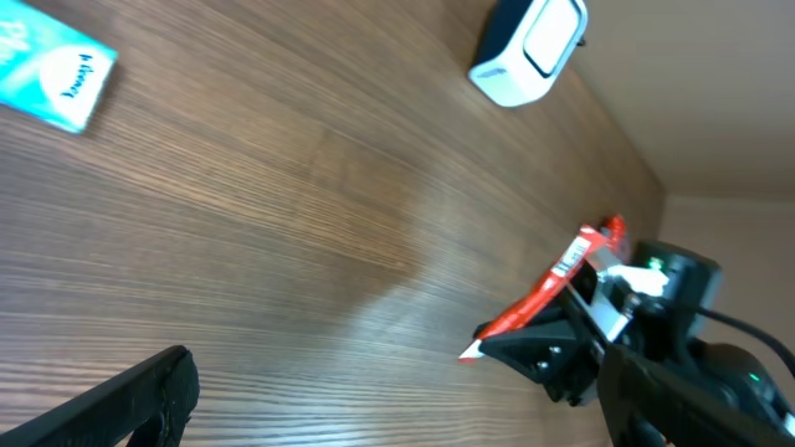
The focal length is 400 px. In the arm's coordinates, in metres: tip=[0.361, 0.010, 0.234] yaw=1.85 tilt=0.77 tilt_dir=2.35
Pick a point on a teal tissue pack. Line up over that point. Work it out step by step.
Teal tissue pack: at (56, 62)
Going straight down, the gripper lands at: (169, 238)
Offset right in the image ≈ -0.055 m
Offset up in the image ≈ 0.104 m
Image right, in the arm's axes = (cos(yaw), sin(yaw)) = (cos(1.85), sin(1.85)) = (-0.276, 0.961)
Image up, in the arm's axes = (-sin(yaw), cos(yaw)) = (-0.961, -0.276)
Move = offset right × image right + offset up × image up = -0.055 × (-0.276, 0.961) + 0.104 × (-0.961, -0.276) = (-0.085, -0.082) m
Goal = tip + move = (0.361, 0.010) + (-0.085, -0.082) = (0.276, -0.072) m
Distance to move = √((-0.085)² + (-0.082)²) = 0.118 m
Lined up before moving (within 0.02 m)? 0.118 ≥ 0.02, so no
